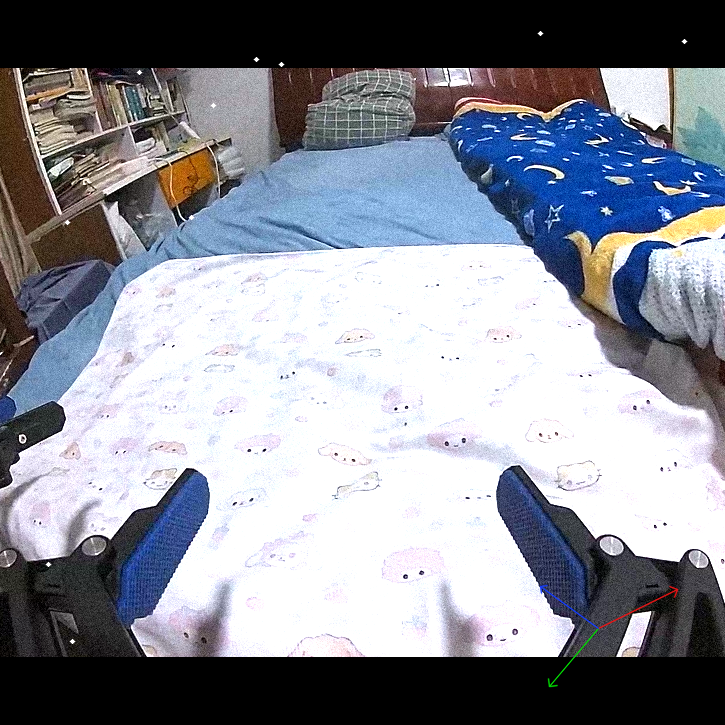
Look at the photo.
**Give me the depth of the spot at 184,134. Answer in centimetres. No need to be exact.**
150 cm

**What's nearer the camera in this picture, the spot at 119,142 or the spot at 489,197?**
the spot at 489,197

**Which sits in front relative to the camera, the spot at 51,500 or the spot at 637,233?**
the spot at 51,500

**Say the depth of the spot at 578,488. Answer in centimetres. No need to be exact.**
19 cm

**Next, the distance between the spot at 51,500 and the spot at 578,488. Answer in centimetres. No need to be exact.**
40 cm

